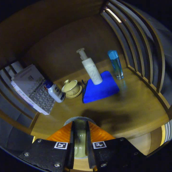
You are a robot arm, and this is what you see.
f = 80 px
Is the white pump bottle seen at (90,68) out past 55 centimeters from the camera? No.
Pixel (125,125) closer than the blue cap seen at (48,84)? Yes.
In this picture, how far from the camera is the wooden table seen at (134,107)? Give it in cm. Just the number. 18.9
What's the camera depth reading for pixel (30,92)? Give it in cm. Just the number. 26.8
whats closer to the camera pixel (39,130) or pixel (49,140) pixel (49,140)
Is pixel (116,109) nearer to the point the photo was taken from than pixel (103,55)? Yes.
